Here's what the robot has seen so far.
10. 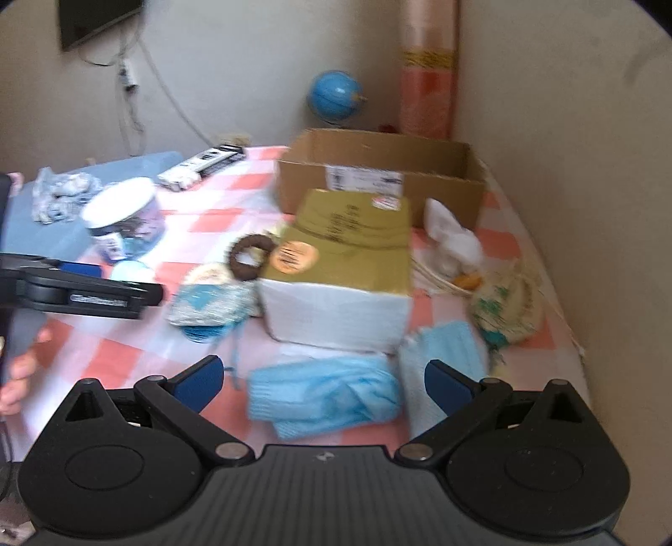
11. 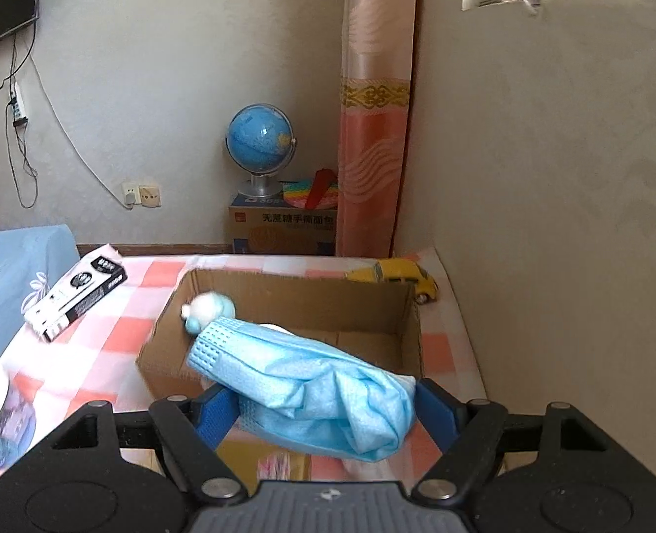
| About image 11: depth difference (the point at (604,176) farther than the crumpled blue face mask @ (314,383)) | 59 mm |
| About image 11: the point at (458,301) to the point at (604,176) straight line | 283 mm |
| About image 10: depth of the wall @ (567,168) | 234 mm |
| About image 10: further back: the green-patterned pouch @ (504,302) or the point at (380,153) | The point at (380,153) |
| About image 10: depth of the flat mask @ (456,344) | 177 mm |
